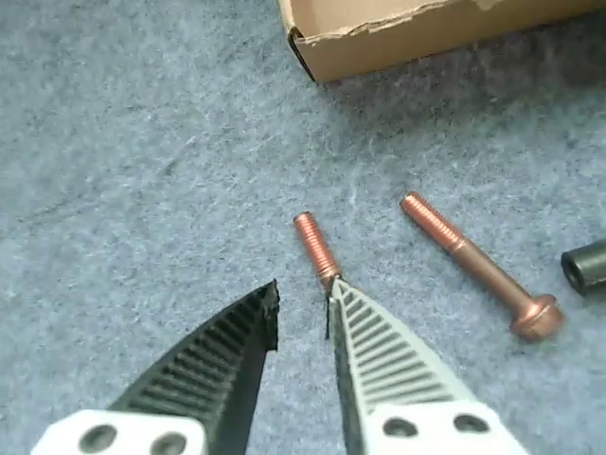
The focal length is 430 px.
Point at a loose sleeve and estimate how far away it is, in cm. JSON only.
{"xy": [587, 266], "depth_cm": 15.4}
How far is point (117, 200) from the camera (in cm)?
21.3
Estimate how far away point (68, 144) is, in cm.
21.9
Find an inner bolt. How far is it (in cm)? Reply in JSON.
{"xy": [469, 266], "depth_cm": 16.8}
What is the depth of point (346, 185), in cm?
18.7
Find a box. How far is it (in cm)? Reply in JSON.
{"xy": [379, 43], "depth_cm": 14.8}
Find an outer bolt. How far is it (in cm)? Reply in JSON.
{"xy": [314, 248], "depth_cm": 18.5}
